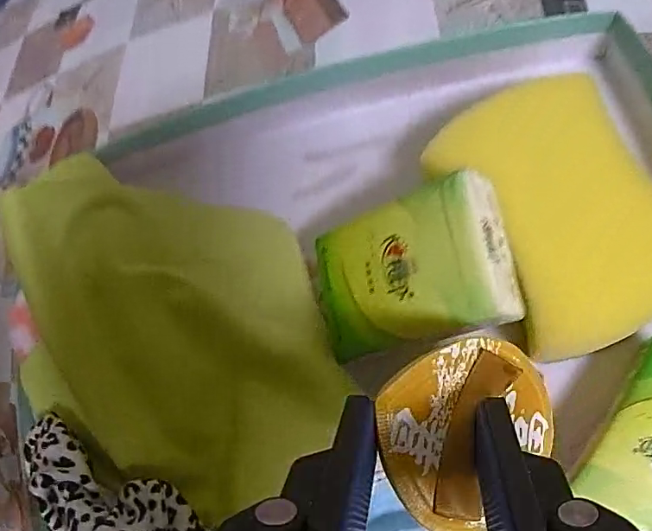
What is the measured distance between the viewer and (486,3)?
0.235 metres

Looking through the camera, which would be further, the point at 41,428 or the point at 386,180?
the point at 386,180

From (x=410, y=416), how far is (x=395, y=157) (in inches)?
4.98

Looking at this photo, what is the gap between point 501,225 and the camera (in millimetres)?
156

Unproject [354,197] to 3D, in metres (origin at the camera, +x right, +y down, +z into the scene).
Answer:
(0.011, -0.028, 0.217)

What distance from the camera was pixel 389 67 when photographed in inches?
8.37

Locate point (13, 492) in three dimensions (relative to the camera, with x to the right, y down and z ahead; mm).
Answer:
(-172, 116, 229)

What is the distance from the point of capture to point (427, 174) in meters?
0.185

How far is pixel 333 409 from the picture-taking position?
0.540 ft

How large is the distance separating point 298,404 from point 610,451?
101mm

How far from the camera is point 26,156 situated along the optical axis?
29.8 cm

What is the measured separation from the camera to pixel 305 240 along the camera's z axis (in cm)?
21.7

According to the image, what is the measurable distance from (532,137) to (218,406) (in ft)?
0.468

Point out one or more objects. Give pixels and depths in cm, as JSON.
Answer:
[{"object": "round gold foil pouch", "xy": [453, 399], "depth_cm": 12.1}, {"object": "yellow sponge", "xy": [572, 216], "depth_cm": 15.9}]

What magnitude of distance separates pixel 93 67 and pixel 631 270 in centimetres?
31.9

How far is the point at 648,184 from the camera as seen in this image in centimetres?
15.5

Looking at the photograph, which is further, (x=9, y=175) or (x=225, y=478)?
(x=9, y=175)

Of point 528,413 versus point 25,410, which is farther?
point 25,410
